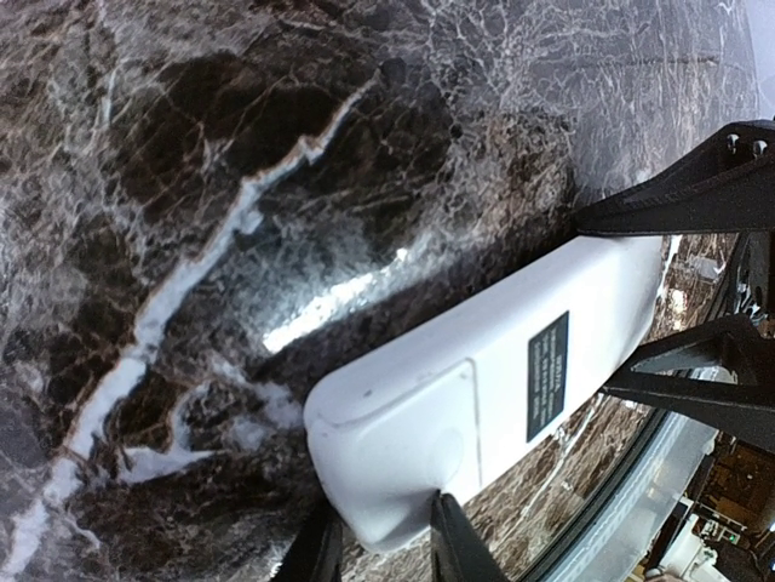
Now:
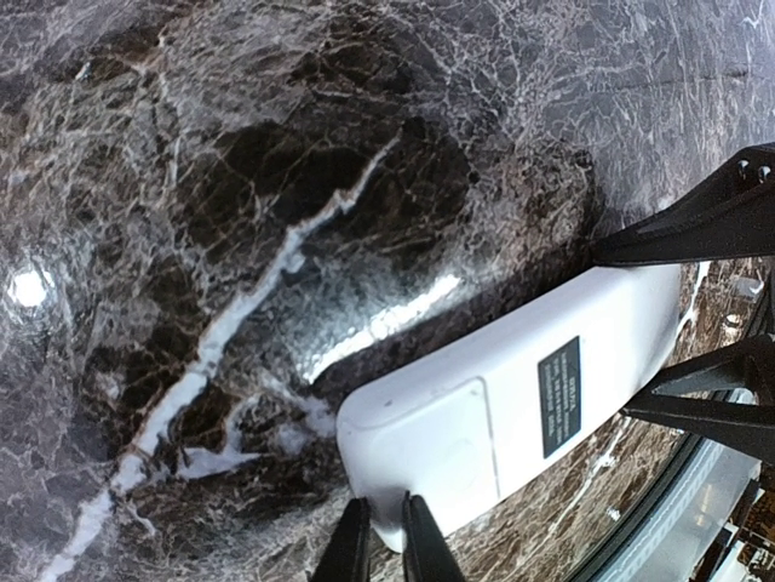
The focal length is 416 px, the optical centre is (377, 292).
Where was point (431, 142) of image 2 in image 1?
[412, 88]
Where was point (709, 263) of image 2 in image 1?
[680, 240]
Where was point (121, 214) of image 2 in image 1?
[42, 162]
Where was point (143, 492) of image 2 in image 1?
[82, 501]
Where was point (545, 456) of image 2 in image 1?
[528, 440]
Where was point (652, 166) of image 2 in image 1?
[632, 137]
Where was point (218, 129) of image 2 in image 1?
[163, 59]
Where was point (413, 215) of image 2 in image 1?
[389, 169]
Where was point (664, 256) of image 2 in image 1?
[653, 227]
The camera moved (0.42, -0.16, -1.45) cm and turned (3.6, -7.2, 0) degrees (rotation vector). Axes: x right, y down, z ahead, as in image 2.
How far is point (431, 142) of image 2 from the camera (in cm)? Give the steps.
In image 1: (412, 88)
Lens distortion: too large to triangulate
Depth ~ 9.6 cm
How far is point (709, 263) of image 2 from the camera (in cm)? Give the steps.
In image 1: (680, 240)
Lens distortion: too large to triangulate
Depth ~ 18.2 cm
